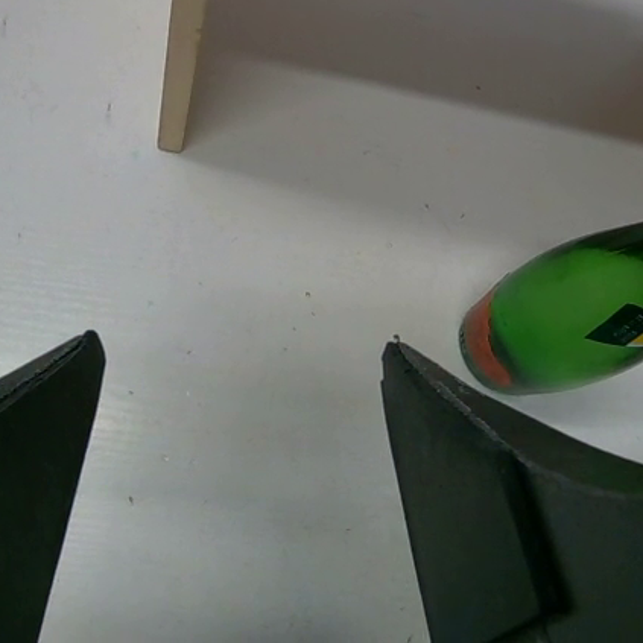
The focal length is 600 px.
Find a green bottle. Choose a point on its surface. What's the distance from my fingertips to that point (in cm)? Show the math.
Where the fingertips would meet: at (240, 353), depth ≈ 14.9 cm
Green bottle: at (605, 300), depth ≈ 24.6 cm
Ahead = object depth - fingertip depth = 24.6 - 14.9 = 9.7 cm
Right of the fingertips ≈ 14.8 cm
Down from the fingertips ≈ -1.0 cm
Distance = sqrt(ahead^2 + right^2 + down^2) = sqrt(9.7^2 + 14.8^2 + (-1.0)^2) = 17.7 cm
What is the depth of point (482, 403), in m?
0.101
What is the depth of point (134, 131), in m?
0.354
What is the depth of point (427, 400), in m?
0.109
